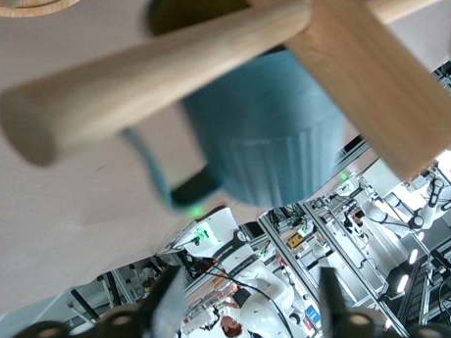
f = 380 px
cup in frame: YES
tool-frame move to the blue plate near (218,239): blue plate not found
